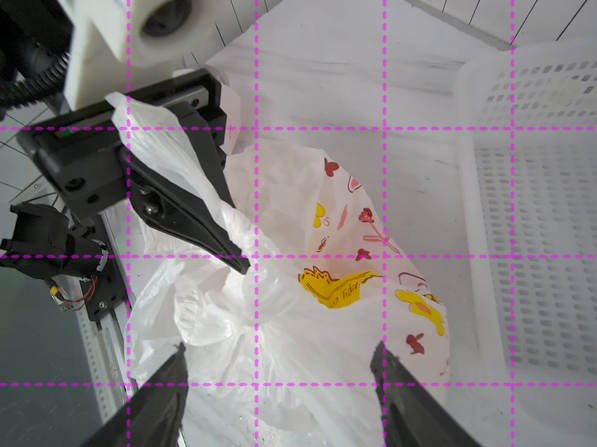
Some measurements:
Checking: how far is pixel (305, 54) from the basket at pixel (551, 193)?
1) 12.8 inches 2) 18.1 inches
2) 18.1 inches
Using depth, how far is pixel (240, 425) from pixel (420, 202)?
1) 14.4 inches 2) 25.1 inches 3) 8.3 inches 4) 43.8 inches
1) 14.4 inches
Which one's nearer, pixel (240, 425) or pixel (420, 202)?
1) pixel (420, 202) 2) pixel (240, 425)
2) pixel (240, 425)
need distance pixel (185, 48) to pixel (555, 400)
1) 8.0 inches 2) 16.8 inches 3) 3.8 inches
2) 16.8 inches
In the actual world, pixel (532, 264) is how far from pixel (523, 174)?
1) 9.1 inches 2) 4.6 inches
2) 4.6 inches
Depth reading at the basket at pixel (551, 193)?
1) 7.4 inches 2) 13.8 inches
2) 13.8 inches
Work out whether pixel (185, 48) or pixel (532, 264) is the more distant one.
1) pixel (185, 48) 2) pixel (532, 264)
2) pixel (532, 264)
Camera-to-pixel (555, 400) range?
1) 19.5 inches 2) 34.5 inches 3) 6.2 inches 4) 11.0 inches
4) 11.0 inches
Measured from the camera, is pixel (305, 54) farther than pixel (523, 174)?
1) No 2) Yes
2) Yes
